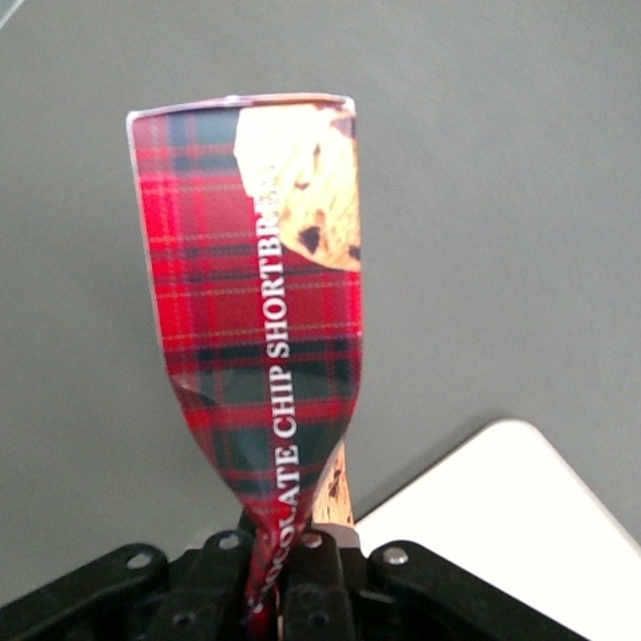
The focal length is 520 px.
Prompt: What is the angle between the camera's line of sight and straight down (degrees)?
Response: 15°

